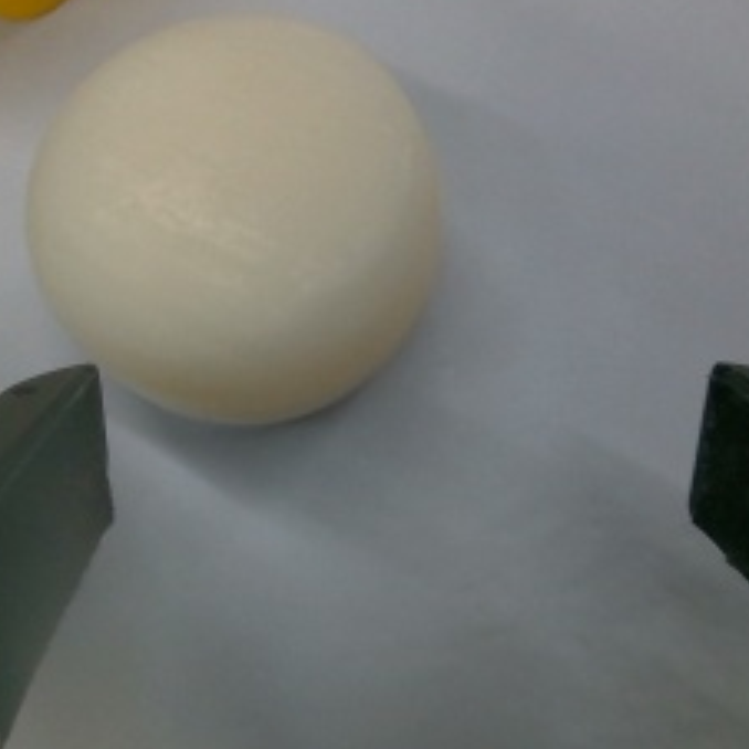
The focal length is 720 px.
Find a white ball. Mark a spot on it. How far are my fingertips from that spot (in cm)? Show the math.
Where the fingertips would meet: pixel (390, 396), depth ~ 11.2 cm
White ball: pixel (233, 230), depth ~ 10.6 cm
Forward = object depth - fingertip depth = 10.6 - 11.2 = -0.6 cm
Right of the fingertips ~ -2.3 cm
Down from the fingertips ~ -2.5 cm
Total distance = sqrt(forward**2 + right**2 + down**2) = sqrt((-0.6)**2 + (-2.3)**2 + (-2.5)**2) = 3.4 cm
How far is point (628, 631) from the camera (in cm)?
11.8
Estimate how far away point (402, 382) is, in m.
0.14
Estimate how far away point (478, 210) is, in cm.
14.3
